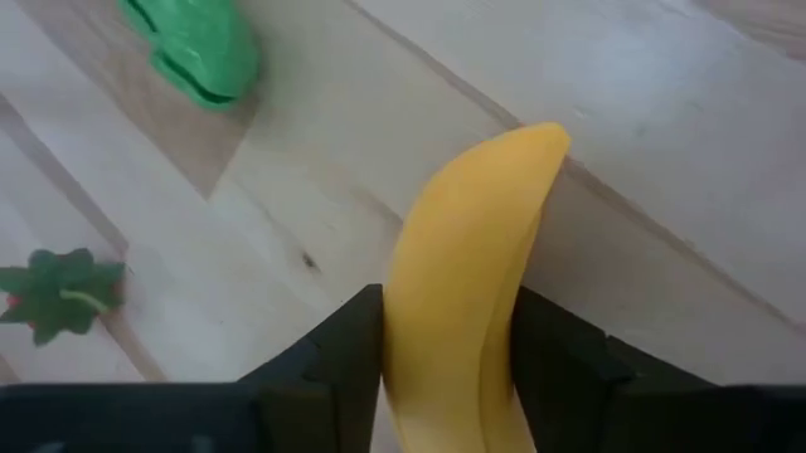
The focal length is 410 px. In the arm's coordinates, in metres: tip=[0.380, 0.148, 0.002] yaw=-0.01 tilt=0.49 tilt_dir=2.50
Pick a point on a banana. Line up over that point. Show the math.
Banana: at (460, 257)
Going straight down, the gripper lands at: (443, 298)
Offset right in the picture ≈ 0.010 m
Offset up in the picture ≈ 0.014 m
Picture right, in the arm's axes = (cos(yaw), sin(yaw)) = (cos(-0.01), sin(-0.01)) = (1.000, -0.010)
Picture up, in the arm's axes = (-sin(yaw), cos(yaw)) = (0.010, 1.000)
Move = offset right × picture right + offset up × picture up = 0.010 × (1.000, -0.010) + 0.014 × (0.010, 1.000) = (0.010, 0.014) m
New position = tip + move = (0.380, 0.148) + (0.010, 0.014) = (0.390, 0.162) m
Distance to move = √(0.010² + 0.014²) = 0.017 m
Already lined up (within 0.02 m)? 0.017 < 0.02, so yes
